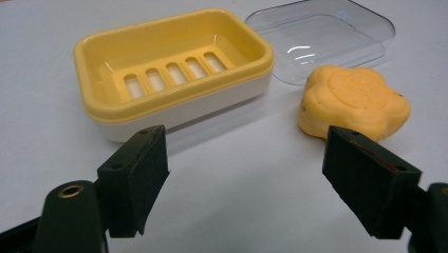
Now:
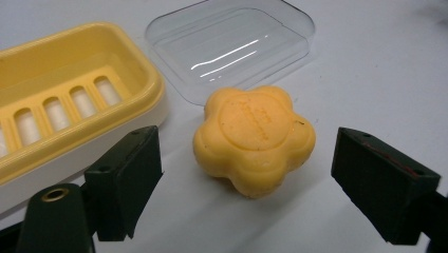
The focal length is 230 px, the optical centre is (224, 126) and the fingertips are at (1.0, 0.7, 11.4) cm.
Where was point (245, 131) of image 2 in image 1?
[352, 95]
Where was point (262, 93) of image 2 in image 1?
[362, 71]
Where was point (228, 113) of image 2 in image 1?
[336, 81]
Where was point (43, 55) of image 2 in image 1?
[174, 28]
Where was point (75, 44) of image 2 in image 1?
[196, 23]
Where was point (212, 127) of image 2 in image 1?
[323, 89]
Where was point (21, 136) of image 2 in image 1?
[150, 87]
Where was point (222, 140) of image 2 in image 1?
[333, 99]
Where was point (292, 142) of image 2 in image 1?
[392, 108]
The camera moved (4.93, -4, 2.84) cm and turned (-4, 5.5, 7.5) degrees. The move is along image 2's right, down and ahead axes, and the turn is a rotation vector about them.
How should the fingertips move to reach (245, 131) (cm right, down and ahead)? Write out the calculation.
Same point in image 1: (352, 95)
Lens distortion: small
With the camera's turn undone = (352, 95) rotated by (4, -5.5, -7.5) degrees = (320, 66)
Shift in x = 320 − 245 = 75 px
Pixels from centre = 320 − 224 = 96 px
Depth = (focal length × move right − pixels from centre × move ahead) ÷ shift = (230 × 4.93 − 96 × 2.84) ÷ 75 = (1133.9 − 272.64) ÷ 75 = 861.26 ÷ 75 = 11.5 cm
Right of the camera = (x − centre x) × depth ÷ focal length = (245 − 224) × 11.5 ÷ 230 = 1.1 cm
Down from the camera = (y − centre y) × depth ÷ focal length = (131 − 126) × 11.5 ÷ 230 = 0.2 cm
Offset = (right, down, depth) − fingertips = (1.1, 0.2, 11.5) − (1.0, 0.7, 11.4) = (0.1, -0.5, 0.1) cm
Between the fingers? yes
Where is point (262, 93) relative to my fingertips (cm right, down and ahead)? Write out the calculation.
Same point in image 1: (362, 71)
Lens distortion: small
With the camera's turn undone = (362, 71) rotated by (4, -5.5, -7.5) degrees = (327, 41)
Shift in x = 327 − 262 = 65 px
Pixels from centre = 327 − 224 = 103 px
Depth = (focal length × move right − pixels from centre × move ahead) ÷ shift = (230 × 4.93 − 103 × 2.84) ÷ 65 = (1133.9 − 292.52) ÷ 65 = 841.38 ÷ 65 = 12.9 cm
Right of the camera = (x − centre x) × depth ÷ focal length = (262 − 224) × 12.9 ÷ 230 = 2.1 cm
Down from the camera = (y − centre y) × depth ÷ focal length = (93 − 126) × 12.9 ÷ 230 = -1.9 cm
Offset = (right, down, depth) − fingertips = (2.1, -1.9, 12.9) − (1.0, 0.7, 11.4) = (1.1, -2.6, 1.5) cm
Between the fingers? no
